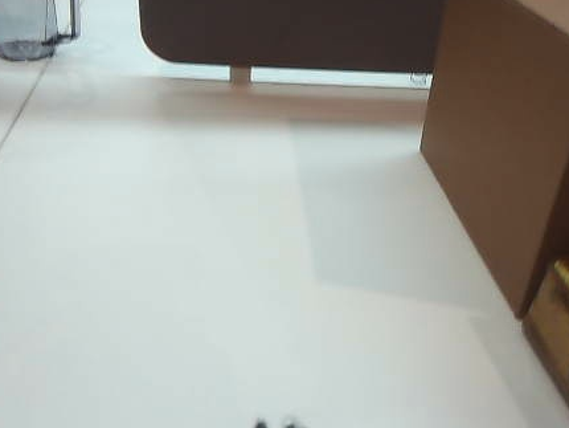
Compute the depth of point (396,80) in camera coordinates. Reply in plain English. -> The z-distance from the camera to point (396,80) is 71.9 cm.
How much distance separates the camera from point (132,5)? Reply in plain English. -> The z-distance from the camera to point (132,5) is 87.6 cm.
Any idea how far point (143,240) is from point (97,284)? Reply in plain English. -> A straight line from point (143,240) to point (97,284) would be 5.0 cm long.
How far into the scene is point (143,240), counting from the camera? Reply in plain English. -> From the viewpoint of this photo, point (143,240) is 41.8 cm away.
i need the depth for point (422,231)
Reply in plain English. -> The photo places point (422,231) at a depth of 45.0 cm.
